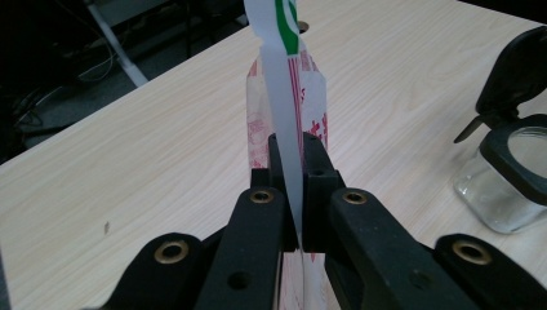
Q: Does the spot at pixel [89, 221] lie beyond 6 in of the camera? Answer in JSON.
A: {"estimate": true}
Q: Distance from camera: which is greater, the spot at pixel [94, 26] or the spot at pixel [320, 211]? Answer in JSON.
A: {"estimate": "spot at pixel [94, 26]"}
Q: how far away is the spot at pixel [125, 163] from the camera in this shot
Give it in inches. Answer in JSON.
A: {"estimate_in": 15.1}
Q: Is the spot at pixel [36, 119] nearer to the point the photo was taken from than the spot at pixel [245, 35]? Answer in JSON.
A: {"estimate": false}
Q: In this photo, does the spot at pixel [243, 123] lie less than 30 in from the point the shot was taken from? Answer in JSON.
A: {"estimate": true}
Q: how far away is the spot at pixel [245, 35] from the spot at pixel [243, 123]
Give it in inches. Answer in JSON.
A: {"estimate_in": 9.3}
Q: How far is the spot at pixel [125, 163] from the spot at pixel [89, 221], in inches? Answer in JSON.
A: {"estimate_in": 3.4}
